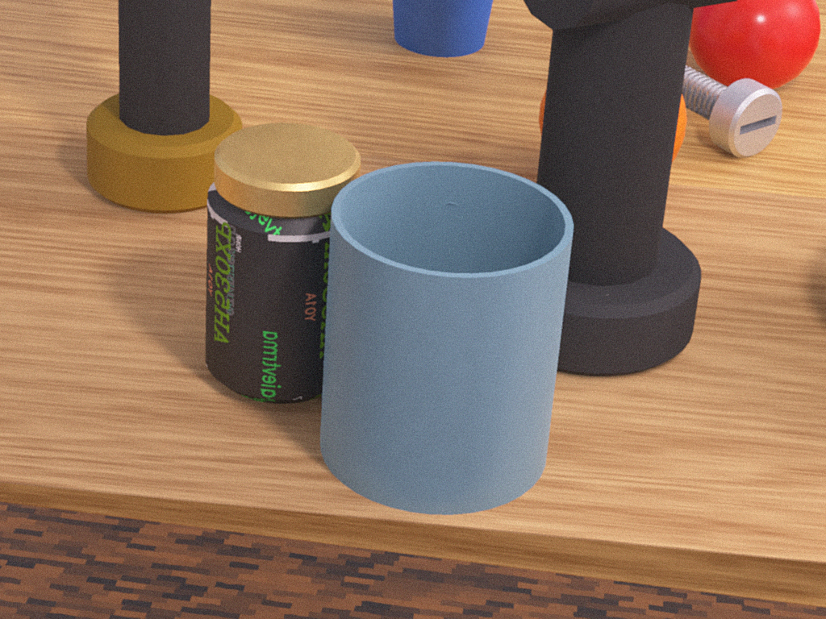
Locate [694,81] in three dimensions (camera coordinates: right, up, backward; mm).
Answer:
(146, 118, -1075)

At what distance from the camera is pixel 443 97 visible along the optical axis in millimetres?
1100

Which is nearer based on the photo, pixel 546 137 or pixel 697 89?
pixel 546 137

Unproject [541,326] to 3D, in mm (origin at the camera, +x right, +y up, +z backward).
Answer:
(47, -6, -756)

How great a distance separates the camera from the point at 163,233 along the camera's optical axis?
95.3 cm

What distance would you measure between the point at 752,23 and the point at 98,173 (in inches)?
14.09

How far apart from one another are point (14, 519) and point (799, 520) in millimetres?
1299

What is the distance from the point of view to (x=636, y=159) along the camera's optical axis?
838mm

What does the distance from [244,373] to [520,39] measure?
1.350 ft

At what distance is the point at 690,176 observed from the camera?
40.93 inches

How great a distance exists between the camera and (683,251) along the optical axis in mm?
897

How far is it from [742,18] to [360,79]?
205 millimetres

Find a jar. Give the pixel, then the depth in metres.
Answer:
(272, 258), 0.797 metres

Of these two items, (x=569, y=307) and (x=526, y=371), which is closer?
(x=526, y=371)

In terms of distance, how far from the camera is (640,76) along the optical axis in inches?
32.24

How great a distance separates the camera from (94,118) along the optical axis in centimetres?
97.3

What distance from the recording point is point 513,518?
0.781m

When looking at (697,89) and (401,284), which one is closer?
(401,284)
